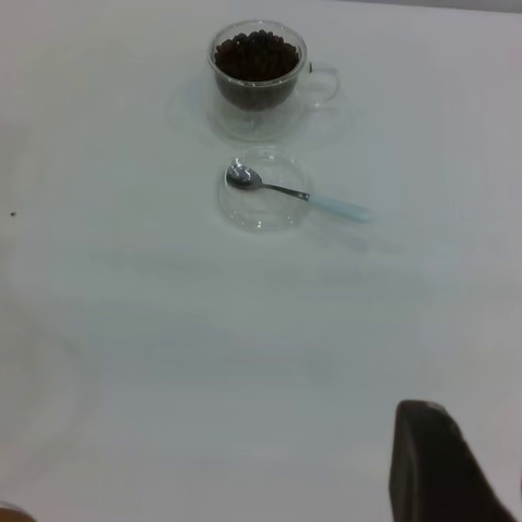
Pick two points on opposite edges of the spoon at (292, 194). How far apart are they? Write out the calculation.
Physical span ≈ 13.1 cm
Opposite edges: (227, 170), (364, 221)
Span in the image = √((364 − 227)² + (221 − 170)²) = 146 px
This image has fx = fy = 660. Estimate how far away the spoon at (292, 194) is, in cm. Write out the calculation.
Depth = focal length × physical span / span in the image = 660 × 13.1 / 146 = 59.2 cm
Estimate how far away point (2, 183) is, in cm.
59.9
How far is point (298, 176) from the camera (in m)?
0.603
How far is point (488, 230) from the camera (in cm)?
56.8
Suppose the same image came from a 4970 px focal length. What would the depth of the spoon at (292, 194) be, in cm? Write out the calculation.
Depth = focal length × physical span / span in the image = 4970 × 13.1 / 146 = 445.9 cm
